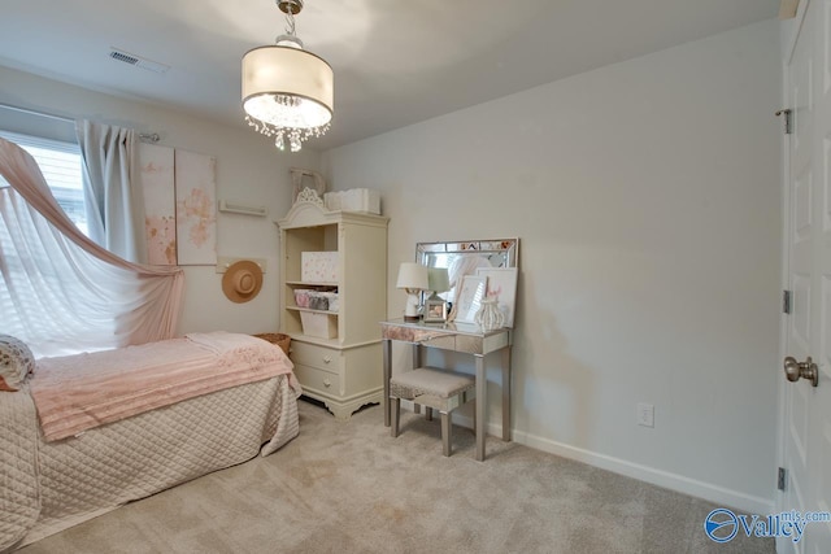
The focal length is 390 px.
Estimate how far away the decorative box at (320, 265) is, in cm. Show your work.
Opposite edges: (300, 267), (339, 267)
True size ≈ 33.2 cm
Size in the image = 339 - 300 = 39 px
Depth = focal length * true size / size in the image = 390 * 33.2 / 39 = 332.0 cm
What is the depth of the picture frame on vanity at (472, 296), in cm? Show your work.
Opposite edges: (474, 275), (464, 323)
True size ≈ 35.7 cm
Size in the image = sqrt((474 - 464)^2 + (323 - 275)^2) = 49 px
Depth = focal length * true size / size in the image = 390 * 35.7 / 49 = 284.1 cm
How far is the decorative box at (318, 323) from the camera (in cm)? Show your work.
Opposite edges: (300, 322), (337, 327)
True size ≈ 32.2 cm
Size in the image = sqrt((337 - 300)^2 + (327 - 322)^2) = 37 px
Depth = focal length * true size / size in the image = 390 * 32.2 / 37 = 339.4 cm
